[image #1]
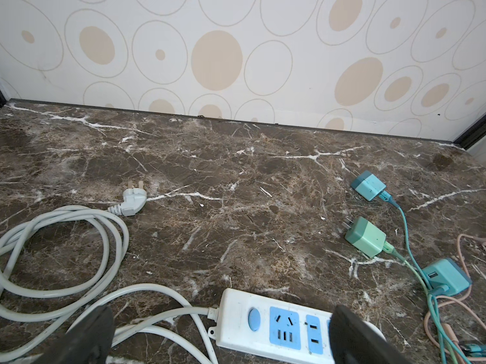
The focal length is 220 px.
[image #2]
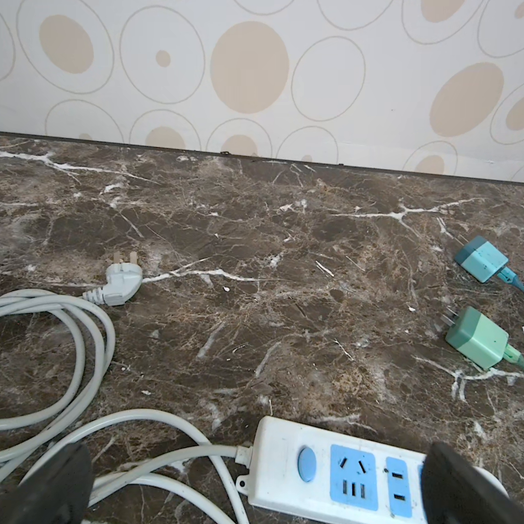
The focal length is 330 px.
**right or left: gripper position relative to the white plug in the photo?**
Right

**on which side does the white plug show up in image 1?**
Left

